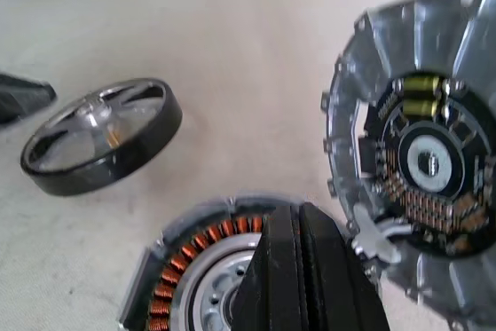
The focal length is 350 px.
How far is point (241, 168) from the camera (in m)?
0.194
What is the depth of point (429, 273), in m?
0.096
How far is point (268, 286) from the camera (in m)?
0.066
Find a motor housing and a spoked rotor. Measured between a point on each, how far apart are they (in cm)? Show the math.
Motor housing: at (169, 293), depth ≈ 12.7 cm
Spoked rotor: at (102, 171), depth ≈ 15.3 cm
Difference in the image plane ≈ 5.7 cm
Depth difference = 15.3 - 12.7 = 2.6 cm
Total distance = √(difference in the image plane² + depth difference²) = √(5.7² + 2.6²) = 6.3 cm
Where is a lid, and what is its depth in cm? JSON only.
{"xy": [440, 164], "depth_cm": 9.0}
